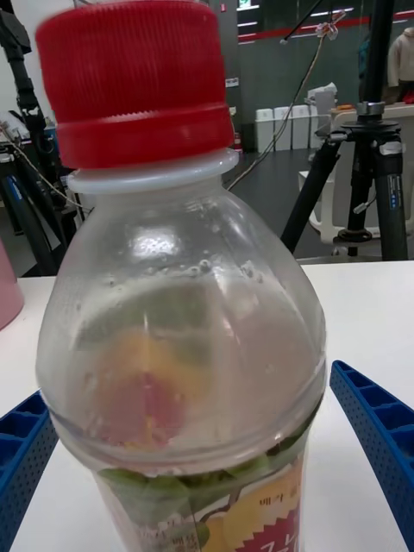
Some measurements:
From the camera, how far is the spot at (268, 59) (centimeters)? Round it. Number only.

576

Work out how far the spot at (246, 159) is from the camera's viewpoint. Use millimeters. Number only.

5789

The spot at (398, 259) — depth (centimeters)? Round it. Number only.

55

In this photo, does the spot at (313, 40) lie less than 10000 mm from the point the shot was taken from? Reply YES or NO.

YES.

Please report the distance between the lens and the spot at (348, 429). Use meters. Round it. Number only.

0.21

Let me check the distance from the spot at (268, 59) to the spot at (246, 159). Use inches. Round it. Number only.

69

